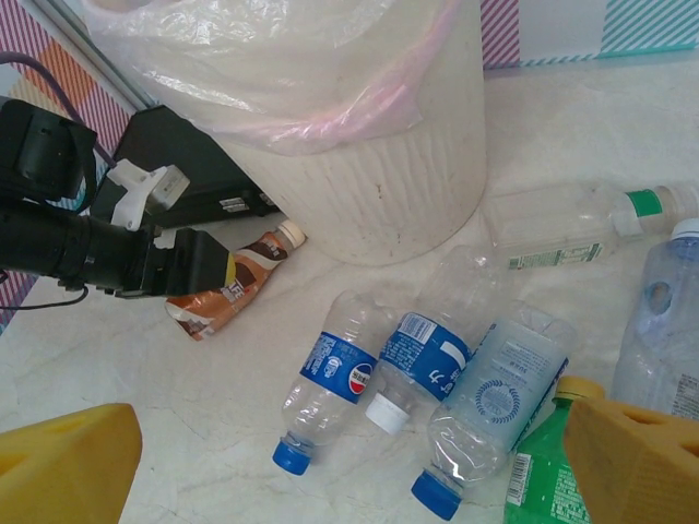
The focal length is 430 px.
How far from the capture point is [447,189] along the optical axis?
36.9 cm

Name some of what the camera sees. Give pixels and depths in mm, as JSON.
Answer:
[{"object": "green-labelled bottle", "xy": [541, 480], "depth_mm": 259}, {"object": "green cap", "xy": [644, 203], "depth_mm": 337}, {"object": "Pepsi bottle", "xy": [329, 386], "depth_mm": 345}]

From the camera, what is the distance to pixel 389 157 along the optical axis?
0.995 feet

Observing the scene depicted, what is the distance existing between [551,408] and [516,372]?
0.044 metres

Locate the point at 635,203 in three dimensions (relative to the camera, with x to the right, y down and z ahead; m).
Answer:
(0.232, -0.048, 0.339)

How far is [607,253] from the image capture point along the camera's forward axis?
14.07 inches

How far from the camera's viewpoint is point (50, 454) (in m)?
0.068

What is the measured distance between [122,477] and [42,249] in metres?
0.296

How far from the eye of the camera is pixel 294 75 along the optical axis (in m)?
0.224

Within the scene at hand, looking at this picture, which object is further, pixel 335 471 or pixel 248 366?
pixel 248 366

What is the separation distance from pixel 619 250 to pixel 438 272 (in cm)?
15.7

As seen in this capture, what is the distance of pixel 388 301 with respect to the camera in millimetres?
425

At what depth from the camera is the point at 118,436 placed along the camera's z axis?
0.086m

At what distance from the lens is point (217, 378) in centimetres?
45.1

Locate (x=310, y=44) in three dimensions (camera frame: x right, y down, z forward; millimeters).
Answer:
(-16, -107, 208)

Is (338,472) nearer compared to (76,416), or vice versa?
(76,416)

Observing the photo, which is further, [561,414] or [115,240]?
[115,240]

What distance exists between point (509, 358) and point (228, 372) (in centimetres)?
28.4
